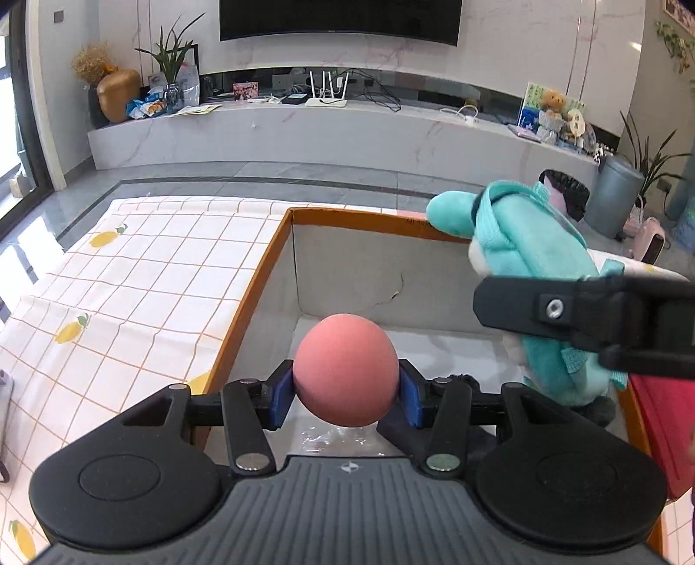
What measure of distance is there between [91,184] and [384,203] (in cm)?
181.8

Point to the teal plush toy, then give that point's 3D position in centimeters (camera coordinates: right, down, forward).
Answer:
[530,257], at (6.6, -1.2, 10.5)

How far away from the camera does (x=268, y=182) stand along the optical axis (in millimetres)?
1391

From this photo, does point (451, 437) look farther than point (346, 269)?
No

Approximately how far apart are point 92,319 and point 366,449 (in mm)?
309

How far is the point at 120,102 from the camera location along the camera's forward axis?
1.351m

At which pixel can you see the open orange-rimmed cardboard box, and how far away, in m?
(348, 270), 0.260 m

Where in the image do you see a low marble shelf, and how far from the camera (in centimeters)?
[330, 131], 141.6 centimeters

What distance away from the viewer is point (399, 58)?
1.327 metres

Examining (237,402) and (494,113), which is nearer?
(237,402)

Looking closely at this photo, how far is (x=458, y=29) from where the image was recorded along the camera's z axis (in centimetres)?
109.4

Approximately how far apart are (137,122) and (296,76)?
967 mm

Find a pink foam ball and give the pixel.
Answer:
[345, 370]

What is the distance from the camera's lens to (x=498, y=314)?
0.103 m

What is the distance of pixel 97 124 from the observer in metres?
1.447

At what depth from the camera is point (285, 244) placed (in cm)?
22.2

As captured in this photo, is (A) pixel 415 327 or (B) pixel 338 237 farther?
(A) pixel 415 327

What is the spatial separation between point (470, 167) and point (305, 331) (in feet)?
4.819

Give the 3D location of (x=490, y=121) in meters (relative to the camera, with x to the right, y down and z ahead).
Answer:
(0.749, -0.905, 1.446)

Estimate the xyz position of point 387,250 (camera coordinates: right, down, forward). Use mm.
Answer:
(28, -30, 242)

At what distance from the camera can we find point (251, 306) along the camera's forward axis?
17.2cm
